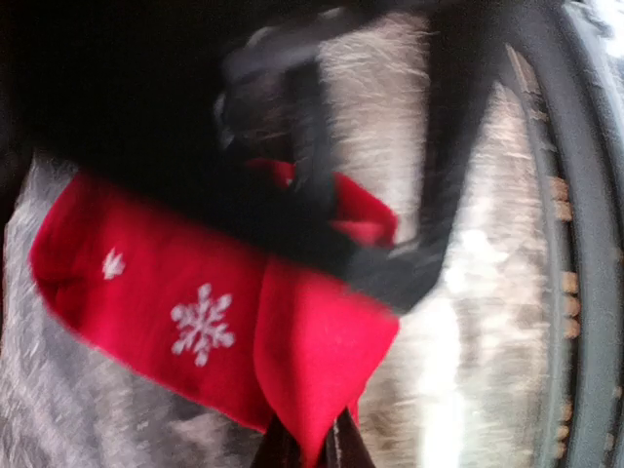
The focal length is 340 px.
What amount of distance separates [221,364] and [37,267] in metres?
0.094

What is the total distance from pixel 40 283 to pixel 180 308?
0.072m

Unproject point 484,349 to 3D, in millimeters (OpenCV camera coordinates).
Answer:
(60, 38, 95)

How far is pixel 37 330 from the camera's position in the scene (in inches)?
4.67

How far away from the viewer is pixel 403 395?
0.097m

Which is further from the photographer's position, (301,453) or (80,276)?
(80,276)

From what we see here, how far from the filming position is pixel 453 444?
9.1 cm

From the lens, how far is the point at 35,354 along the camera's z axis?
117 mm

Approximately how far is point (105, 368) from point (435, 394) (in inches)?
4.88

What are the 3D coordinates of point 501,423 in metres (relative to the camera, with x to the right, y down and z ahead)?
(0.069, 0.066, 0.090)

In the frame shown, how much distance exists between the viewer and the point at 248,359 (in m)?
0.101

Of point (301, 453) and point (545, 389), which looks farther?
point (545, 389)

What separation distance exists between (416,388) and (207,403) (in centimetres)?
7.0

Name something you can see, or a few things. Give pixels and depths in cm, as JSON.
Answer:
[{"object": "large snowflake", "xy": [202, 324], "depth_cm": 10.6}, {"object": "socks", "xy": [186, 292], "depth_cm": 10.9}]

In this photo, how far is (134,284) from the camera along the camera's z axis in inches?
4.43

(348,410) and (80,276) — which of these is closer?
(348,410)

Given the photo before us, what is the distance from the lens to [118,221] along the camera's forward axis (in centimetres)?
11.9

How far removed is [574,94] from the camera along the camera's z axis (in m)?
0.103
